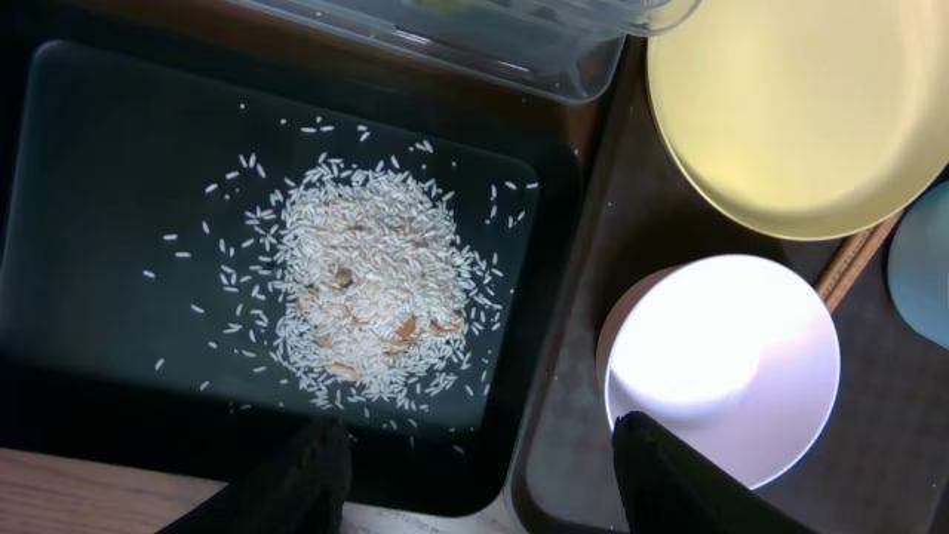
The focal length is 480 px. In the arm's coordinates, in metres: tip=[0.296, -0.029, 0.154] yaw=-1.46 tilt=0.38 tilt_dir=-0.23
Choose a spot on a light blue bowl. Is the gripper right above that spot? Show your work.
Light blue bowl: pixel (917, 269)
Spot straight below the gripper: (437, 302)
Gap right in the picture ≈ 0.271 m
Gap up in the picture ≈ 0.016 m
Picture right, in the arm's axes = (cos(yaw), sin(yaw)) = (cos(-1.46), sin(-1.46)) = (0.111, -0.994)
Picture up, in the arm's axes = (-sin(yaw), cos(yaw)) = (0.994, 0.111)
Move = gap right × picture right + gap up × picture up = 0.271 × (0.111, -0.994) + 0.016 × (0.994, 0.111) = (0.046, -0.268) m
Target = tip + move = (0.296, -0.029) + (0.046, -0.268) = (0.342, -0.297) m
Distance to move = √(0.046² + (-0.268)²) = 0.272 m
Lined up (within 0.02 m)? 0.272 ≥ 0.02, so no
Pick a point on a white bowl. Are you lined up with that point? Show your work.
White bowl: pixel (719, 349)
Spot straight below the gripper: (437, 302)
Gap right in the picture ≈ 0.161 m
Gap up in the picture ≈ -0.030 m
Picture right, in the arm's axes = (cos(yaw), sin(yaw)) = (cos(-1.46), sin(-1.46)) = (0.111, -0.994)
Picture up, in the arm's axes = (-sin(yaw), cos(yaw)) = (0.994, 0.111)
Move = gap right × picture right + gap up × picture up = 0.161 × (0.111, -0.994) + (-0.030) × (0.994, 0.111) = (-0.012, -0.163) m
Target = tip + move = (0.296, -0.029) + (-0.012, -0.163) = (0.284, -0.192) m
Distance to move = √((-0.012)² + (-0.163)²) = 0.163 m
Lined up (within 0.02 m)? 0.163 ≥ 0.02, so no
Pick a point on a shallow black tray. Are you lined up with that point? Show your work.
Shallow black tray: pixel (83, 413)
Spot straight below the gripper: (437, 302)
Gap right in the picture ≈ -0.176 m
Gap up in the picture ≈ -0.054 m
Picture right, in the arm's axes = (cos(yaw), sin(yaw)) = (cos(-1.46), sin(-1.46)) = (0.111, -0.994)
Picture up, in the arm's axes = (-sin(yaw), cos(yaw)) = (0.994, 0.111)
Move = gap right × picture right + gap up × picture up = -0.176 × (0.111, -0.994) + (-0.054) × (0.994, 0.111) = (-0.073, 0.169) m
Target = tip + move = (0.296, -0.029) + (-0.073, 0.169) = (0.223, 0.140) m
Distance to move = √((-0.073)² + 0.169²) = 0.184 m
Lined up (within 0.02 m)? 0.184 ≥ 0.02, so no
